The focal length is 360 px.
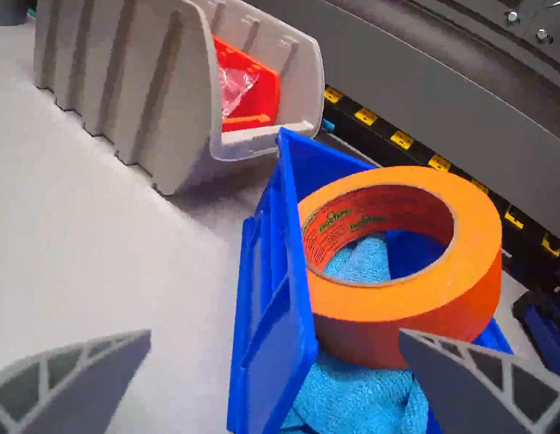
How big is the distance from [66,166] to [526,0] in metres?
0.456

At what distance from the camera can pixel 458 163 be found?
39.0 cm

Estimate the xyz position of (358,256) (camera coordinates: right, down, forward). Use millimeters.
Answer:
(47, 23, 214)

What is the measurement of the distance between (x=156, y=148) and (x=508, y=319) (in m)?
0.354

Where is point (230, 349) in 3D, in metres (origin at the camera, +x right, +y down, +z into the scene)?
(-0.025, 0.067, 0.176)

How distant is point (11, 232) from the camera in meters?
0.173

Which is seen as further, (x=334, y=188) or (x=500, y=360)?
(x=334, y=188)

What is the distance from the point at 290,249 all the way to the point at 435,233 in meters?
0.104

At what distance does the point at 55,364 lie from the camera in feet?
0.243

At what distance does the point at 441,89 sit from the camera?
0.375m

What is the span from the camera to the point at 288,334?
0.111m

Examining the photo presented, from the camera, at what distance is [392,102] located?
405 mm

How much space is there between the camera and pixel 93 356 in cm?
8.1

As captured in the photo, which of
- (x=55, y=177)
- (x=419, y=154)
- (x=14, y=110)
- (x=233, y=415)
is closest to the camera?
(x=233, y=415)

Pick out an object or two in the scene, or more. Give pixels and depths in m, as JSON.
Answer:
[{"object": "orange tape roll", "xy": [401, 263], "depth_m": 0.231}, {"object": "blue cloth", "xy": [360, 413], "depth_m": 0.144}]

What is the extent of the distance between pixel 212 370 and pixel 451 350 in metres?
0.115

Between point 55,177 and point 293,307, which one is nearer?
point 293,307

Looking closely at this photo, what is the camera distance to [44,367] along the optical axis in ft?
0.232
